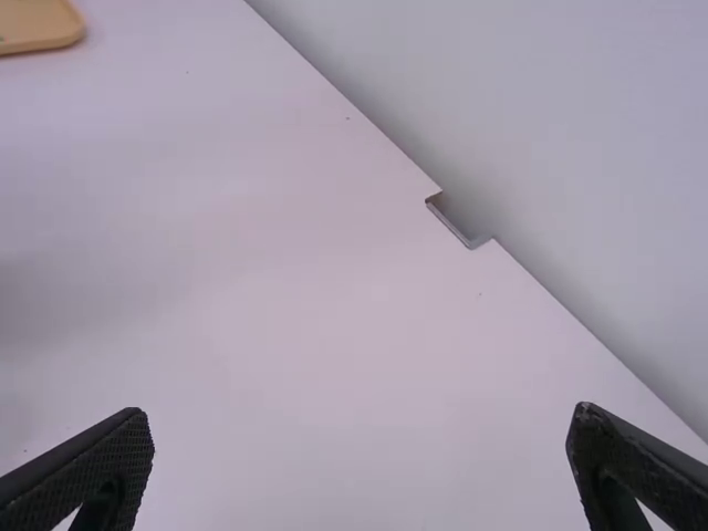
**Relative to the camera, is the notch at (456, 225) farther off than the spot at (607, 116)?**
Yep.

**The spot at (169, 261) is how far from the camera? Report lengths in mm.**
308 millimetres.

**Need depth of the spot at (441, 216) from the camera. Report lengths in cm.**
39.4 centimetres.

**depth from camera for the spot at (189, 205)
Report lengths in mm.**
340 millimetres.

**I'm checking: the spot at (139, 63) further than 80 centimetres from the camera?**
Nope.

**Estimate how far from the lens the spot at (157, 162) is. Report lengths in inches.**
14.1 inches.

